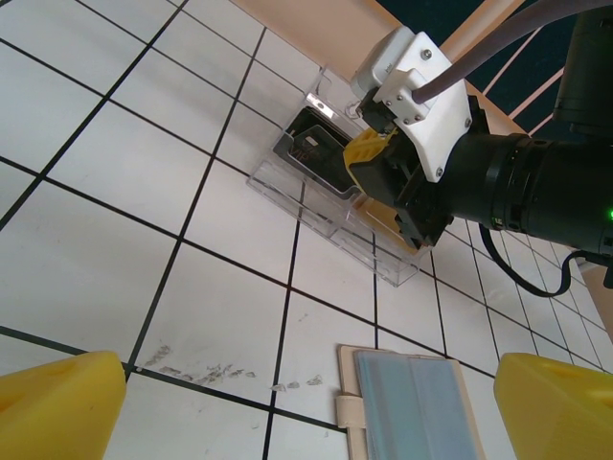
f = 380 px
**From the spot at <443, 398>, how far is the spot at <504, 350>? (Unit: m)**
~0.169 metres

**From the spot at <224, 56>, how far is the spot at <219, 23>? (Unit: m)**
~0.067 metres

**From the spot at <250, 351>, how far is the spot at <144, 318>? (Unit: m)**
~0.078 metres

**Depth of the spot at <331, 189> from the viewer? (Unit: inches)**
Maybe 14.9 inches.

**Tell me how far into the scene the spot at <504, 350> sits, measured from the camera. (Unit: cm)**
About 47.2 centimetres from the camera.

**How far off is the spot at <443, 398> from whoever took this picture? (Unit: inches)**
The spot at <443, 398> sits about 13.9 inches away.

